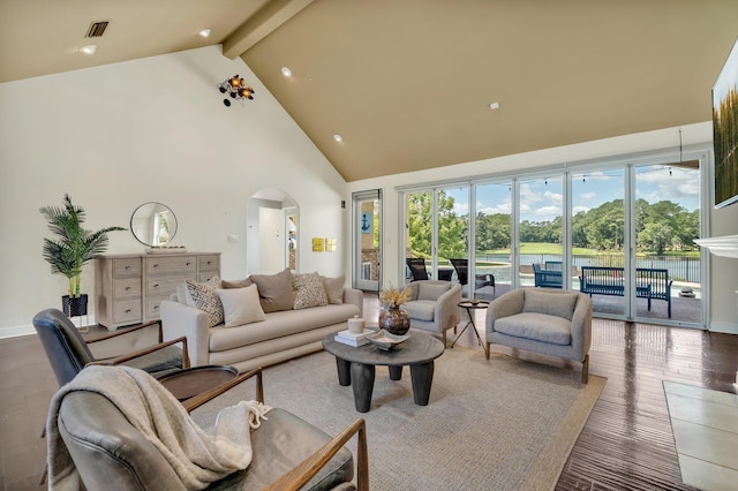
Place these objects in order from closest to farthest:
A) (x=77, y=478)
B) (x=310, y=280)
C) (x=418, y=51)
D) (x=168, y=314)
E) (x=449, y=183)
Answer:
(x=77, y=478), (x=168, y=314), (x=310, y=280), (x=418, y=51), (x=449, y=183)

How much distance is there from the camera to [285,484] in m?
1.02

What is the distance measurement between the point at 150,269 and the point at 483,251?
571 cm

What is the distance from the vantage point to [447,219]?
734cm

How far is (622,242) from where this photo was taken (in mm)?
5395

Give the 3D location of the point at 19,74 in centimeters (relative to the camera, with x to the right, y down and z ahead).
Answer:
(-426, -209, 423)

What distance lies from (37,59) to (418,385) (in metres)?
5.45

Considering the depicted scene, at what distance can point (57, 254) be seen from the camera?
4535 mm

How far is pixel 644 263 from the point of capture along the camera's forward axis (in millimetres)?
5238

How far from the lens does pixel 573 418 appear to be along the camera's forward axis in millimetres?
2375

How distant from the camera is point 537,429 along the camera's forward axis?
2250mm

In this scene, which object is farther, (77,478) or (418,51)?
(418,51)

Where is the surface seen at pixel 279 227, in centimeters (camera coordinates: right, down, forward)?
(-255, -51, 991)

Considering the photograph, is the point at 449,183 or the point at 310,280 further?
the point at 449,183

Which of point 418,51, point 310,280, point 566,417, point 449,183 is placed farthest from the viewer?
point 449,183

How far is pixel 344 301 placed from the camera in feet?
14.1

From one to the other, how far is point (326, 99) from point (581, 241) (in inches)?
205

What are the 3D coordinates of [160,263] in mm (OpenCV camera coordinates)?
(-3113, 267, 5191)

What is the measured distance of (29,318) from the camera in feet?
14.8

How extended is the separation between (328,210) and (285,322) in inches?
211

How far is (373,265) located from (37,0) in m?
7.10

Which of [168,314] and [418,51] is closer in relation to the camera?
[168,314]

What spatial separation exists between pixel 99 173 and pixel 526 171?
22.3ft
